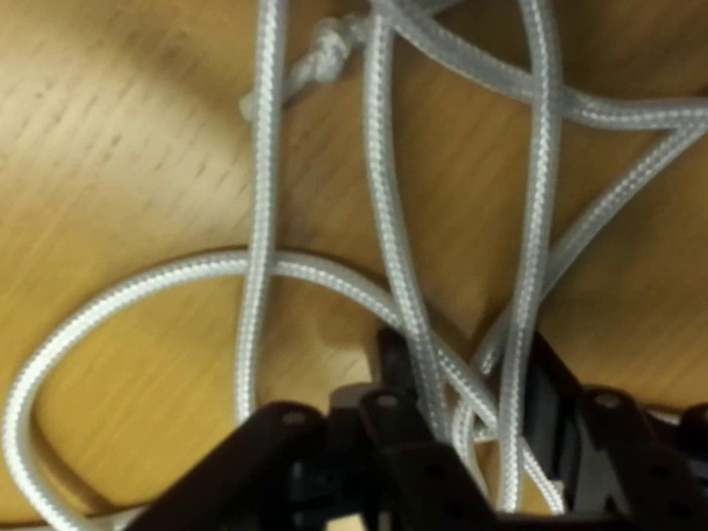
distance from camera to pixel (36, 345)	16.1cm.
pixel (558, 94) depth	14.1cm.
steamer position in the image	Not in view.
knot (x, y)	(328, 50)
